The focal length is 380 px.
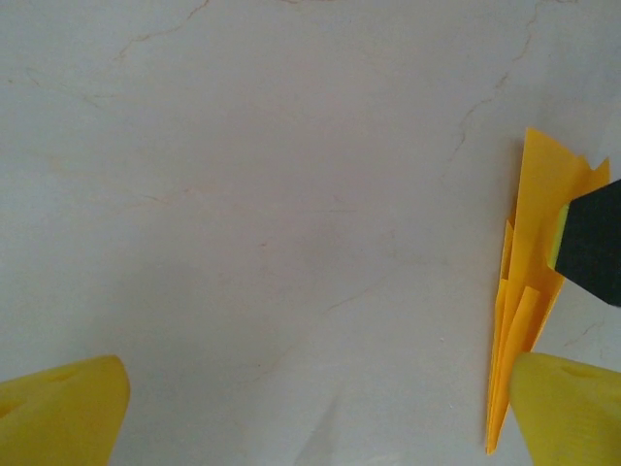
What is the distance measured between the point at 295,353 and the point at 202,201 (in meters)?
0.08

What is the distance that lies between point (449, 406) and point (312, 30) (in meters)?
0.22

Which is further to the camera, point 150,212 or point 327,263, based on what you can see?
point 327,263

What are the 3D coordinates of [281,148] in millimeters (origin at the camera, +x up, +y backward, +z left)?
(42, -190, 15)

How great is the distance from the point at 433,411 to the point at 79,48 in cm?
24.3

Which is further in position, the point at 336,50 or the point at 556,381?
the point at 336,50

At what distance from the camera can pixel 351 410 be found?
18.6 centimetres

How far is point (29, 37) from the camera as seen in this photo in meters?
0.15

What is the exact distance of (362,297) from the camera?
196mm

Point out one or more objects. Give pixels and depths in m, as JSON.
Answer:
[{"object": "paper plane", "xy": [533, 290], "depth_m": 0.233}]

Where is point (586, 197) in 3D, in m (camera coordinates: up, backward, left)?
(0.017, -0.183, -0.133)

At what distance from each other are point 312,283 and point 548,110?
219 mm

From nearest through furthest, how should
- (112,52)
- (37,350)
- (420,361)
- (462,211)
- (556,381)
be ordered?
1. (556,381)
2. (37,350)
3. (112,52)
4. (420,361)
5. (462,211)

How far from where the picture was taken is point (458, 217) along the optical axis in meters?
0.23

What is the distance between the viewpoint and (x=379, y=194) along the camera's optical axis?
208 millimetres

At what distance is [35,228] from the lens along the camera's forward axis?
0.15 metres

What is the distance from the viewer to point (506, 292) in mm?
229

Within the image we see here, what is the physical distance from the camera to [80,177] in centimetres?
15.6
